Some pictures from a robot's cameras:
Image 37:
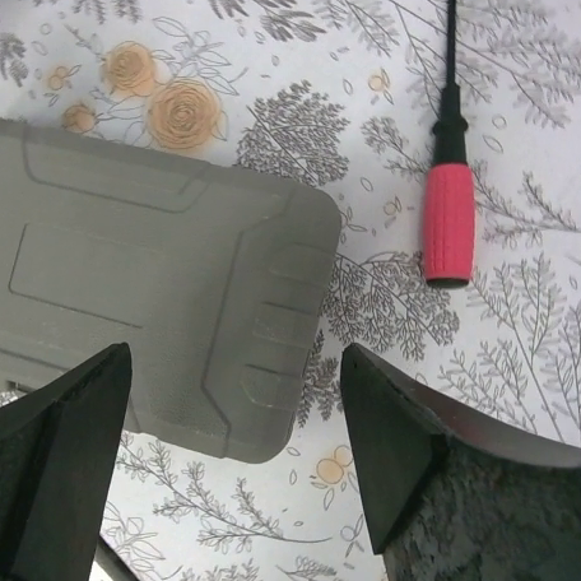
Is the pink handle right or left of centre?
right
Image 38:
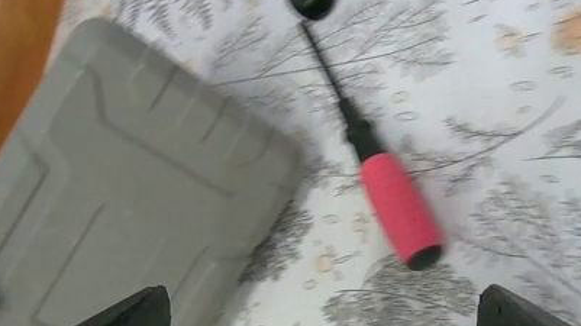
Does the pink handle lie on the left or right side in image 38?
right
